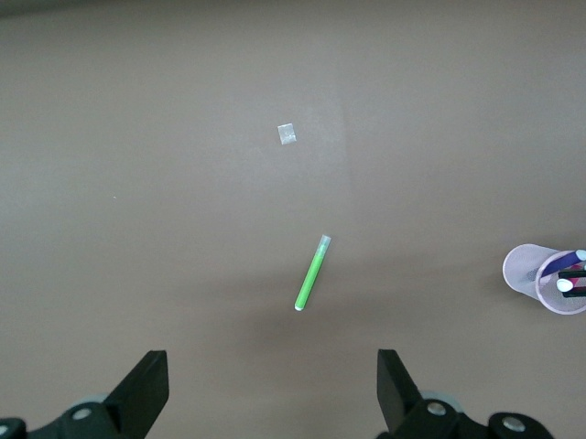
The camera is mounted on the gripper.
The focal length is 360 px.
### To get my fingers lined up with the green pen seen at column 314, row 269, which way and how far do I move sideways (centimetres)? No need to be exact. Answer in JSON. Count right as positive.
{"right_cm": 4}

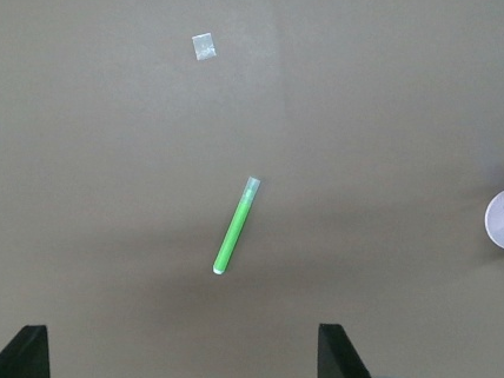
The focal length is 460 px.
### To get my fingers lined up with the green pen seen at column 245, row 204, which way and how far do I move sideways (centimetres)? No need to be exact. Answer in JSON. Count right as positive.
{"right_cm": 5}

